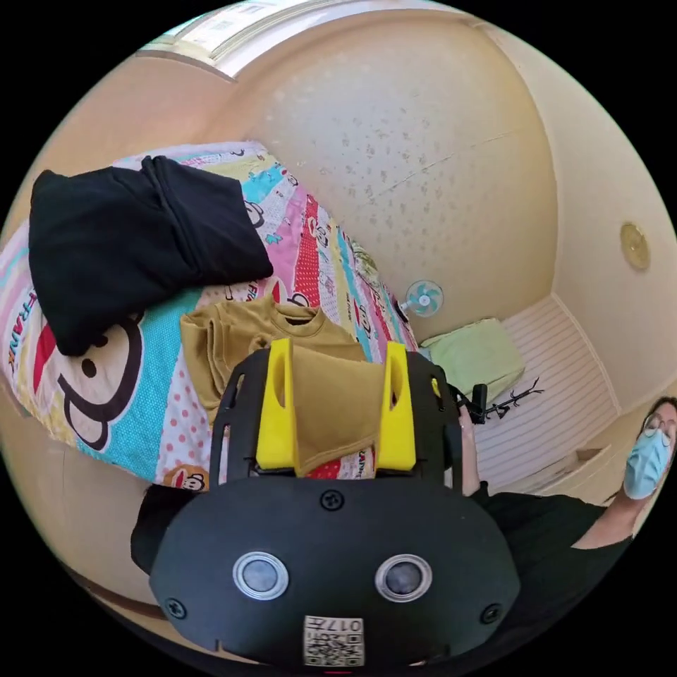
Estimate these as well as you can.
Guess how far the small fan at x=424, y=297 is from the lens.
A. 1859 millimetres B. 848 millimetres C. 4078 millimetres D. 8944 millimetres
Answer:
A
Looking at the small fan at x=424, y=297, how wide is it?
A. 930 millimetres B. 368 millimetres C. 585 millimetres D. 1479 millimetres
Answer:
B
